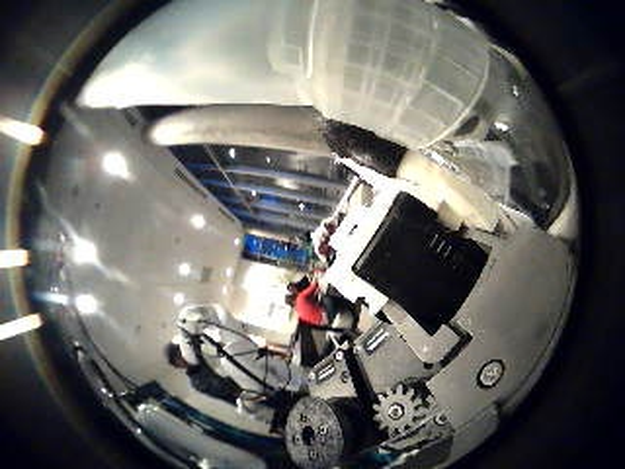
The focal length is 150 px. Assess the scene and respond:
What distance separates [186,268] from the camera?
11.617 ft

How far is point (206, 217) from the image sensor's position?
4.389 m

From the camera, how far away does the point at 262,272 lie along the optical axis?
7.018 metres

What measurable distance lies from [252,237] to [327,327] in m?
7.359

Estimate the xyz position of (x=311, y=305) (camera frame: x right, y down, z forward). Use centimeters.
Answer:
(2.9, 107.9, 198.2)

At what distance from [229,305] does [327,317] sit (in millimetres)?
5908

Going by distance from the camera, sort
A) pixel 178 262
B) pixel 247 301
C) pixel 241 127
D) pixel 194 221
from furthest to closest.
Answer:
pixel 247 301 > pixel 194 221 > pixel 178 262 > pixel 241 127

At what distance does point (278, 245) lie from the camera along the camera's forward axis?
7.732 m

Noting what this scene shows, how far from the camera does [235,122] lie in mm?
1416

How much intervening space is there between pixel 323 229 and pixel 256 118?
1583 mm

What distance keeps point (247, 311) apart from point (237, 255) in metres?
2.778

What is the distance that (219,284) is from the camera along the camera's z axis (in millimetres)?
5330

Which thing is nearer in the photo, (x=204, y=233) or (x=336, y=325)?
(x=336, y=325)

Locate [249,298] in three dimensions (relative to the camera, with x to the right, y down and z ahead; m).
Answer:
(-2.785, 3.093, 6.142)

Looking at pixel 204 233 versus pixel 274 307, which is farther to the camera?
pixel 274 307

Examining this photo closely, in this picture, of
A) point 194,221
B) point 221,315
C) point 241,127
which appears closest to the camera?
point 221,315

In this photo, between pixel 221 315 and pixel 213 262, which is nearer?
pixel 221 315

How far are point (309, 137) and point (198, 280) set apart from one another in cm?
527.1

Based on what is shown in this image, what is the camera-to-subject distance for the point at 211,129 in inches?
58.13

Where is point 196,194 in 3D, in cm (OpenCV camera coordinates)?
(-350.1, -113.0, 378.1)

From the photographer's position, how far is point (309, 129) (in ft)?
4.706

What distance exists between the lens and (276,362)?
39.3cm

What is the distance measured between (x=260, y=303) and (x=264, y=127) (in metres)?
6.730
